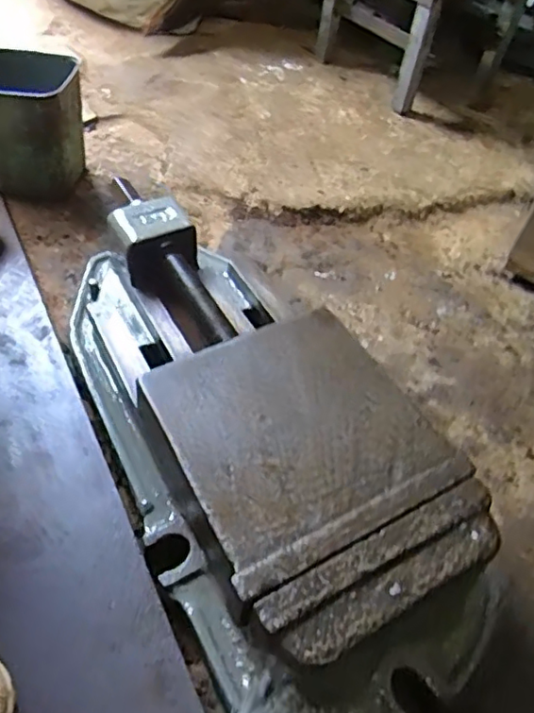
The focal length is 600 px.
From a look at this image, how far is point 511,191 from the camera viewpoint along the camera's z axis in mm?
867

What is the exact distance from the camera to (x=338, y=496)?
416 mm

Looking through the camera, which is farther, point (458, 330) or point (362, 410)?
point (458, 330)

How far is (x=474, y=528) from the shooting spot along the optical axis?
0.421m

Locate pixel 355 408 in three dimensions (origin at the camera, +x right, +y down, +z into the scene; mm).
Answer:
(63, 35, 460)

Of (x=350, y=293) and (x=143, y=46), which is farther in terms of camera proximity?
(x=143, y=46)

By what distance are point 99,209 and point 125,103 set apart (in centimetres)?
28.3

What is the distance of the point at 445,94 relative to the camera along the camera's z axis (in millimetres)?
1072

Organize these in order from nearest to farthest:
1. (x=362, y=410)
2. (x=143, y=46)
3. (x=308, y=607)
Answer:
(x=308, y=607) → (x=362, y=410) → (x=143, y=46)

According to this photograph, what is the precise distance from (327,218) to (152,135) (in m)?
0.334

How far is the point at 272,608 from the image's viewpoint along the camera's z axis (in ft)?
1.209

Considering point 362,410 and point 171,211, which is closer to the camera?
point 362,410

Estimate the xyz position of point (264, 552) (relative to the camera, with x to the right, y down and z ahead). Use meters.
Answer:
(-0.003, 0.115, 0.387)

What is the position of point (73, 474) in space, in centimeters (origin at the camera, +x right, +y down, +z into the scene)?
(-16.5, 9.7, 51.5)

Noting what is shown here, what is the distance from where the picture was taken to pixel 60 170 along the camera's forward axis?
0.731 m

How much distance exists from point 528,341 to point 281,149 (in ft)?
1.426

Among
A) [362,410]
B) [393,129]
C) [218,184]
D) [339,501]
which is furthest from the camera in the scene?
[393,129]

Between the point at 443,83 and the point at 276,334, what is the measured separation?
0.824m

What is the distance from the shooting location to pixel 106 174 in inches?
32.56

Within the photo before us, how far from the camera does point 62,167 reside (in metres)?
0.732

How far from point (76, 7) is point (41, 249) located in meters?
0.800

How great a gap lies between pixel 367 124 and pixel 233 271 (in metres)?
0.499

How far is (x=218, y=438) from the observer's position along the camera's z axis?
42.8 centimetres
